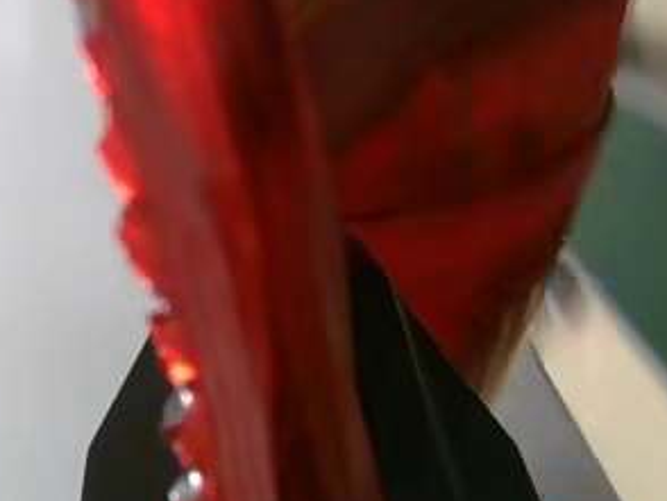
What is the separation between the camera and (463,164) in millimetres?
113

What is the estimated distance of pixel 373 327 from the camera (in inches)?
3.10

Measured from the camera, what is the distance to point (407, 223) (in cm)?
11.1

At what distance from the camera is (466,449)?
0.073 m

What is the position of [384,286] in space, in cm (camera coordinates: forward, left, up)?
(8.2, -0.4, -0.3)

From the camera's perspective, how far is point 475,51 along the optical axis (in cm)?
10.5

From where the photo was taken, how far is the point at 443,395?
7.6 centimetres

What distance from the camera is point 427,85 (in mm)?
102

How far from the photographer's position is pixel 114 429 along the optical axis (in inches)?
2.84

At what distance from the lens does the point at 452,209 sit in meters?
0.115
